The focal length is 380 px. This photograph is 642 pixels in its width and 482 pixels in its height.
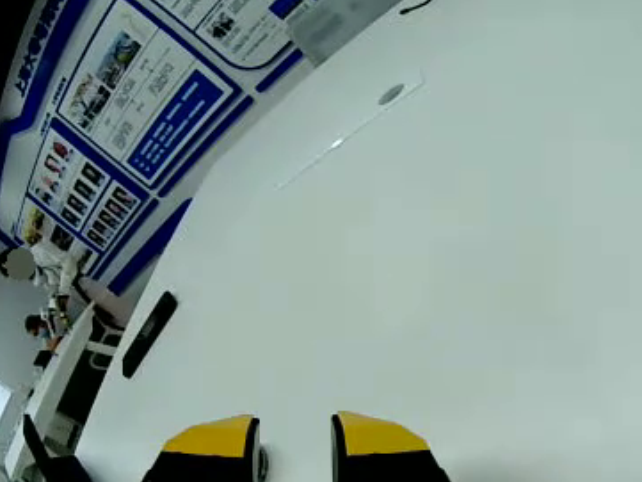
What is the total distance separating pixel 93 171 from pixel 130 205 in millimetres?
436

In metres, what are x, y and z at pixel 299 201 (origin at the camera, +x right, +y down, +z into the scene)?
(-0.025, -0.047, 0.448)

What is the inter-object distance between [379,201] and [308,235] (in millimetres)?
88

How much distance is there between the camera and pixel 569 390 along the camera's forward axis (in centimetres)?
11.7

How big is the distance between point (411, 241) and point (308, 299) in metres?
0.098

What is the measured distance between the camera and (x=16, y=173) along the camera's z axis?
8.714ft

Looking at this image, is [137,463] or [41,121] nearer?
[137,463]

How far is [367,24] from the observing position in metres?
0.897

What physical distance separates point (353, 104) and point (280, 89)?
1.819 metres

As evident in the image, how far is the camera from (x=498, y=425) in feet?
0.429

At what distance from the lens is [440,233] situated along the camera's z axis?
0.772ft

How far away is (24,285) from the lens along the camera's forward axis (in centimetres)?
325.4

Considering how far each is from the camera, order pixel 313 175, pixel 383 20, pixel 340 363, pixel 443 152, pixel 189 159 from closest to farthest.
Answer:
1. pixel 340 363
2. pixel 443 152
3. pixel 313 175
4. pixel 383 20
5. pixel 189 159

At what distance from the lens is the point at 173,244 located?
2.945ft

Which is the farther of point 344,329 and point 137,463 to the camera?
point 137,463

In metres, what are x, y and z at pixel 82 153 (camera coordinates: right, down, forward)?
(-1.888, -0.702, 2.513)

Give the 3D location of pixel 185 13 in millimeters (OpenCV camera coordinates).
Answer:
(-777, -1353, 1829)

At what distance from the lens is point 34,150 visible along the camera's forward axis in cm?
249.2

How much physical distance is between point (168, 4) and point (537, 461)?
2.442 m

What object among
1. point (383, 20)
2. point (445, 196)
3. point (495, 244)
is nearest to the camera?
point (495, 244)

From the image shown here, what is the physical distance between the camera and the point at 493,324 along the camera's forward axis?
0.165m

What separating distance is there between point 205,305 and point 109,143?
8.494 ft

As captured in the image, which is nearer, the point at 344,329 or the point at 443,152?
the point at 344,329
